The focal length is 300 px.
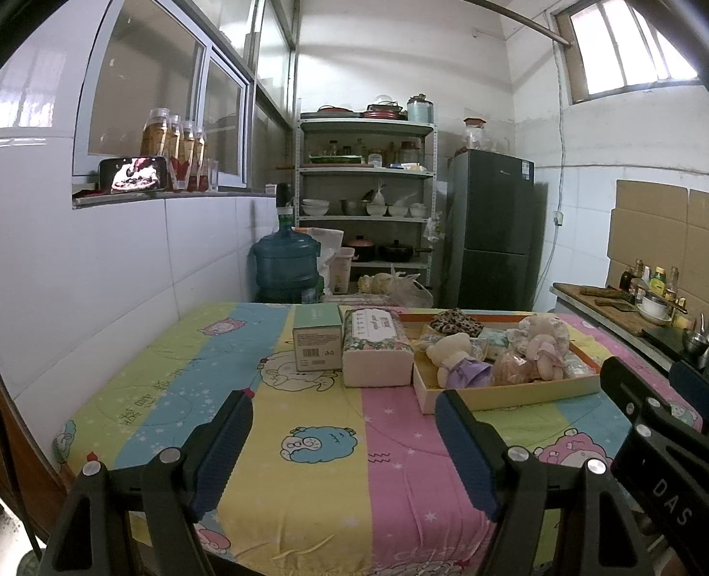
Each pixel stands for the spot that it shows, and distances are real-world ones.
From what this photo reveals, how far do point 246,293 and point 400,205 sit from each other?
4.707ft

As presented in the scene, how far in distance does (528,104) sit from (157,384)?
2988mm

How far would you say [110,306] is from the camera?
35.5 centimetres

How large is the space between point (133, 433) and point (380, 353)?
0.31 metres

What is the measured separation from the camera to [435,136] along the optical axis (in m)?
1.92

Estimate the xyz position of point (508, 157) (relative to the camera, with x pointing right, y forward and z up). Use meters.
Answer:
(1.083, 1.757, 0.940)

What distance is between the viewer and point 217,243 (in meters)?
0.81

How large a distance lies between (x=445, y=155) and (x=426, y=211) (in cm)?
64.0

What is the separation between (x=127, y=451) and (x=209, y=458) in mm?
270

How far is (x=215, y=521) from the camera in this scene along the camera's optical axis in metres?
0.17

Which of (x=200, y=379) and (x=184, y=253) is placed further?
(x=184, y=253)

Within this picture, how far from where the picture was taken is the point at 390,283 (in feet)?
4.61

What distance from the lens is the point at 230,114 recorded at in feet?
3.43

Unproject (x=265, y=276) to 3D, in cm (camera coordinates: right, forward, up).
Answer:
(-35.4, 116.0, 5.1)

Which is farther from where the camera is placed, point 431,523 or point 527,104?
point 527,104

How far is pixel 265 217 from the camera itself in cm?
134.5

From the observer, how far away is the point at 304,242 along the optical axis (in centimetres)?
116.3

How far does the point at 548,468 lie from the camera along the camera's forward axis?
62 millimetres

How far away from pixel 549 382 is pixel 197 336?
22.26 inches

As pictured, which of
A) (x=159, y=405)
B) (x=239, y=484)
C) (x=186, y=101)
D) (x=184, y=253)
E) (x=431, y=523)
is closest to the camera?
(x=431, y=523)

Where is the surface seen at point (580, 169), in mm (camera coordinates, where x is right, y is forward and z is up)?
(1548, 1489, 853)

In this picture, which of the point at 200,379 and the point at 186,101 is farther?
the point at 186,101

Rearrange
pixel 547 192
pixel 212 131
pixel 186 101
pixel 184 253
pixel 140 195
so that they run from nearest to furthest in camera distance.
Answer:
pixel 140 195 → pixel 184 253 → pixel 186 101 → pixel 212 131 → pixel 547 192
